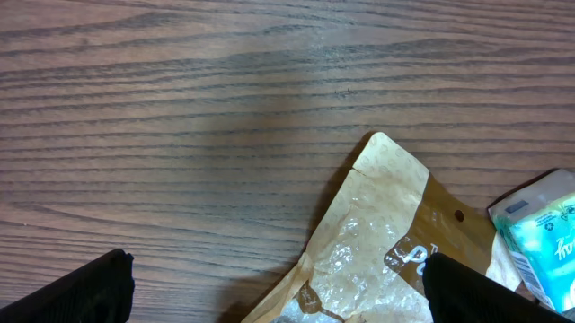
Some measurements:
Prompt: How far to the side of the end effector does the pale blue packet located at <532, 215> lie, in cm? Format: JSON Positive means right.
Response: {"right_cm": 14.1}

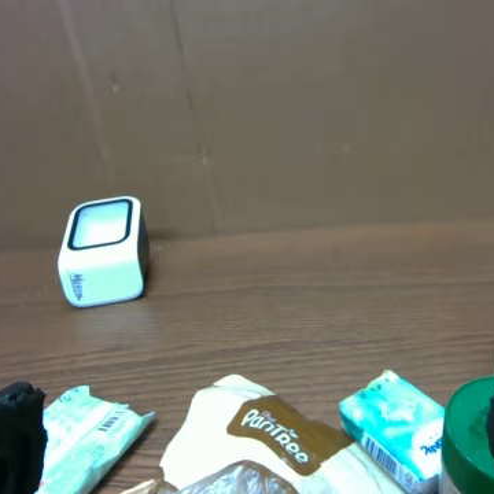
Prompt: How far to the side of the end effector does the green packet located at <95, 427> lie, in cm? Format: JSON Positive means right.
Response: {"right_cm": -13.0}

